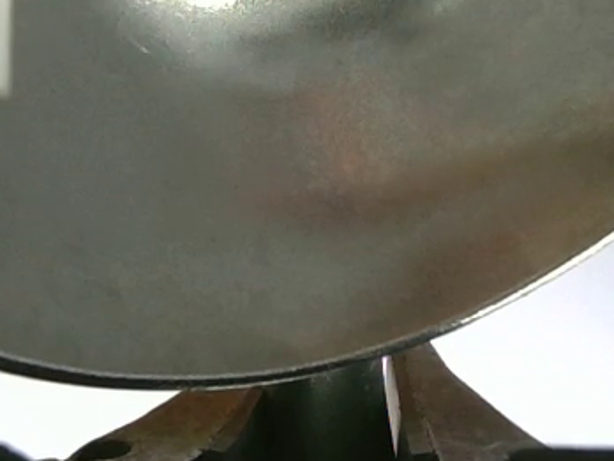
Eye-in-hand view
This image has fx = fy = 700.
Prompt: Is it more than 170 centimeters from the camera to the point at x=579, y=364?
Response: no

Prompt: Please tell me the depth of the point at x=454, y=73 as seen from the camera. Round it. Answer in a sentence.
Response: The point at x=454, y=73 lies at roughly 11 centimeters from the camera.

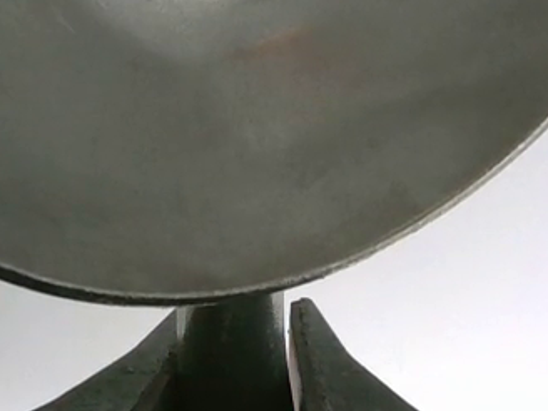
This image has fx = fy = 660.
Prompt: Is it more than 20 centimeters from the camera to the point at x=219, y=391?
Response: no

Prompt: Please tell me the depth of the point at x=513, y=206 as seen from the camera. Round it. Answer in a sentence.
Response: The point at x=513, y=206 lies at roughly 41 centimeters from the camera.

